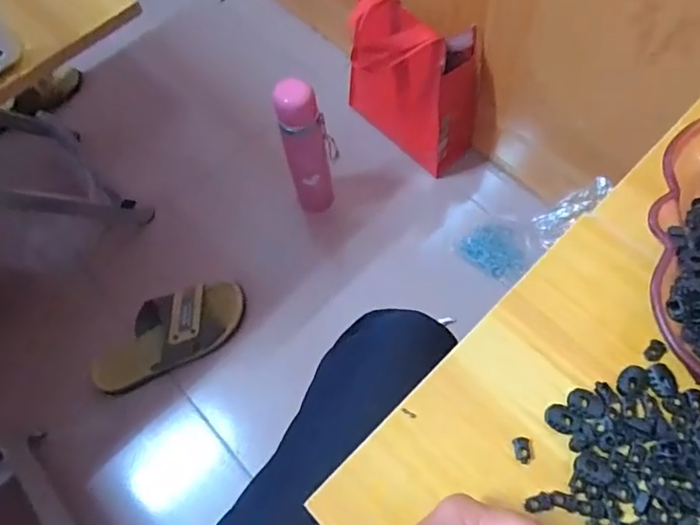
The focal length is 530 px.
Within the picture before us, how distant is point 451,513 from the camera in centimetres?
28.5

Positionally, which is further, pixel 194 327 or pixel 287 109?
pixel 194 327

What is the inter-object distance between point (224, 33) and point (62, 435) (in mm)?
938

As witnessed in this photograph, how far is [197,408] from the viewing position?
878 mm

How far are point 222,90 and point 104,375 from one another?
2.544 ft

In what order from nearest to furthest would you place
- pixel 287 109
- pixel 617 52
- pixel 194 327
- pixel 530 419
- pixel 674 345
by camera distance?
1. pixel 674 345
2. pixel 530 419
3. pixel 617 52
4. pixel 287 109
5. pixel 194 327

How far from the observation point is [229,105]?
4.451ft

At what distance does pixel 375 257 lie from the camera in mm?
967

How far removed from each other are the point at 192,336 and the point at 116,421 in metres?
0.198

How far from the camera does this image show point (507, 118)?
894 mm

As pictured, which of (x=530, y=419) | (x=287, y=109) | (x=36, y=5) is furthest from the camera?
(x=287, y=109)

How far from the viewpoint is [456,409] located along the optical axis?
0.354 m

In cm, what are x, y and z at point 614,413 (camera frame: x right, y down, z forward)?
(17.3, 9.8, 34.2)

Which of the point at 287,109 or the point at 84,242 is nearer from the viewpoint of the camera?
the point at 287,109

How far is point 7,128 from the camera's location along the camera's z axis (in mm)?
1050

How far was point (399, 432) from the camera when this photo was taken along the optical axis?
0.353 m

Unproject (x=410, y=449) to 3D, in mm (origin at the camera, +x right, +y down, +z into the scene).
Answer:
(40, 122, 349)

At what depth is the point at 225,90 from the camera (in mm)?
1343

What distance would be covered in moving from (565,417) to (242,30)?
1.235 meters

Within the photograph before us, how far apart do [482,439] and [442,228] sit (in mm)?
647

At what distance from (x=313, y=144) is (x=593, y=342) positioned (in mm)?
565

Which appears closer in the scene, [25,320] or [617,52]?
[617,52]

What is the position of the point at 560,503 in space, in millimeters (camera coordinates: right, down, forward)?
(131, 150, 328)
